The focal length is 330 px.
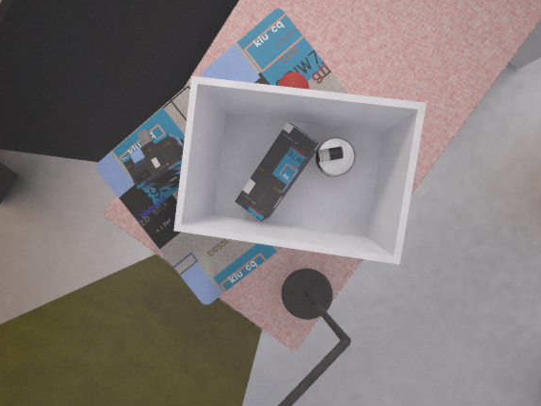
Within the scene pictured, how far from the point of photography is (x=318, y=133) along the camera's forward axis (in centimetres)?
75.5

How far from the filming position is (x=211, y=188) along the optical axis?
734 mm

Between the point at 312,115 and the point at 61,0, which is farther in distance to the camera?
the point at 61,0

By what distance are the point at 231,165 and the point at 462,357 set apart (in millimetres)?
1332

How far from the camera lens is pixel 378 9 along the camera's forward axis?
28.97 inches

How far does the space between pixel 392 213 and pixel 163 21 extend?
940 millimetres

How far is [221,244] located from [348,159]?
349 mm

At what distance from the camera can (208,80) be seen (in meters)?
0.553

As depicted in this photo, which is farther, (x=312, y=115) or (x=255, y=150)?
(x=255, y=150)

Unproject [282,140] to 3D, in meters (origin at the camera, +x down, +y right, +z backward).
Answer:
(-0.125, 0.023, -0.666)

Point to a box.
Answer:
[277,172]

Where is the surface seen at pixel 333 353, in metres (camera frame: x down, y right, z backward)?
(0.196, 0.083, -0.431)

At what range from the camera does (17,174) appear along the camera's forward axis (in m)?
1.531

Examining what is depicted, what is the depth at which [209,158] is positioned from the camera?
0.681 meters

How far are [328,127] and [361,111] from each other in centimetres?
17.1

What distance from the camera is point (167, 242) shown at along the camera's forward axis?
2.620ft

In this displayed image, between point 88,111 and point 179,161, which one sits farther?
point 88,111

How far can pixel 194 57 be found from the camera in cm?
136.5

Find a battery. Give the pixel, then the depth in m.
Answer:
(330, 153), 0.692 m
